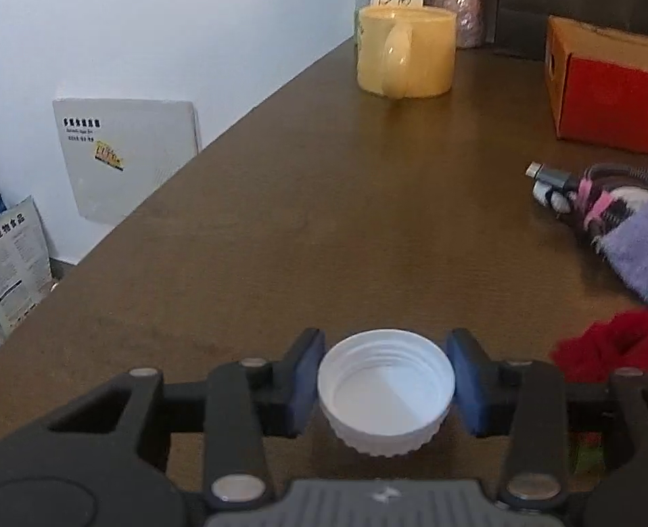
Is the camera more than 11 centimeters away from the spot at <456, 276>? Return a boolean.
True

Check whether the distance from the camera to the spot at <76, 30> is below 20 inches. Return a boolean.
False

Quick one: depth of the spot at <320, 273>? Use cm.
24.5 centimeters.

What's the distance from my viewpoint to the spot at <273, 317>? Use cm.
22.1 centimeters.

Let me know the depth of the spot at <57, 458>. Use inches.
2.5 inches.

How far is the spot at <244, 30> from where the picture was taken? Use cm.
83.2 centimeters.

